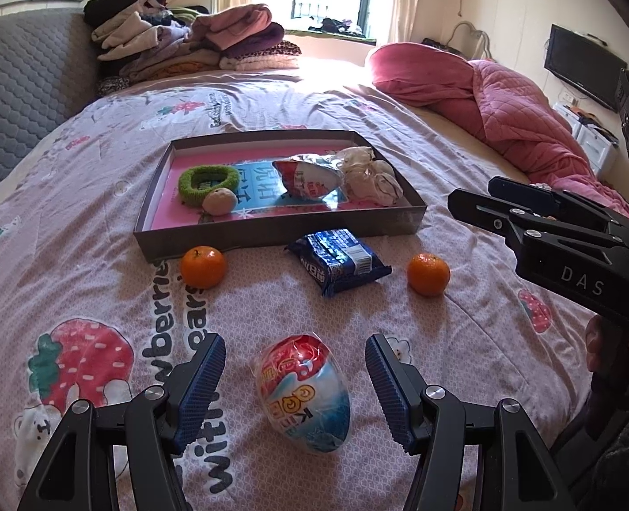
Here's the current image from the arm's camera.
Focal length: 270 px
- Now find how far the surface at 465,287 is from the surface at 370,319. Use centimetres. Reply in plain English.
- Looks like 11.7 centimetres.
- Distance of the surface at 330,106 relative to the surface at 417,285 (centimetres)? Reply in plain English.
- ~54.0 centimetres
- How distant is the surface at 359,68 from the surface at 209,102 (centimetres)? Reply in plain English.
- Looks like 105.2 centimetres.
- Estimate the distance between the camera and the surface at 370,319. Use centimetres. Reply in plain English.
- The camera is 21.1 centimetres from the surface at 370,319.
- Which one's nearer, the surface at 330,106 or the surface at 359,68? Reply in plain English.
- Looks like the surface at 330,106.
